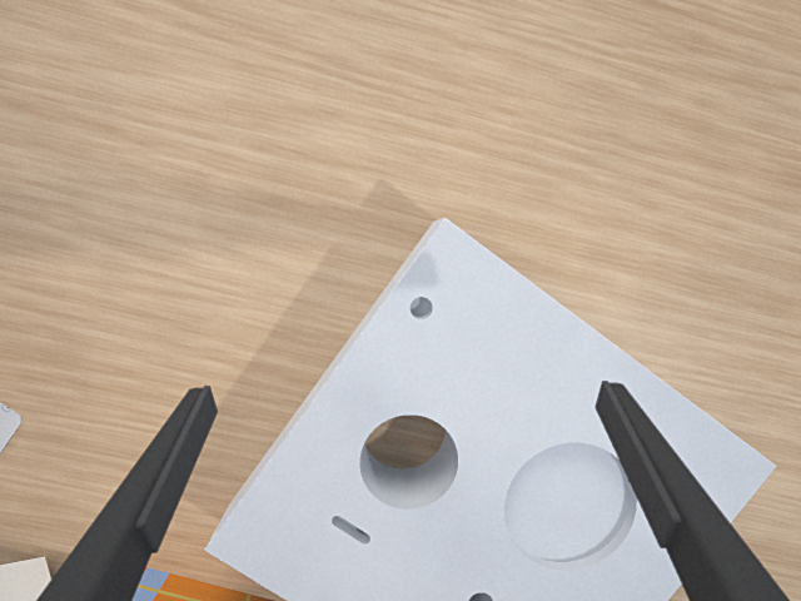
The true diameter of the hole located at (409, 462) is 3.8 centimeters.
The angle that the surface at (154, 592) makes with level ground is 90 degrees.
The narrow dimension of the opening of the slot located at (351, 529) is 0.4 centimeters.
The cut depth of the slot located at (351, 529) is 0.7 centimeters.
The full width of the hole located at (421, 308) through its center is 0.9 centimeters.
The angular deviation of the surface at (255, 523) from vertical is 90 degrees.
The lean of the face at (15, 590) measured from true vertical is 0 degrees.
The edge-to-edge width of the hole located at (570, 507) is 5.4 centimeters.
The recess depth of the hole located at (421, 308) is 0.6 centimeters.
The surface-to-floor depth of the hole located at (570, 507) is 0.5 centimeters.
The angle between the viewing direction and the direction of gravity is 7 degrees.
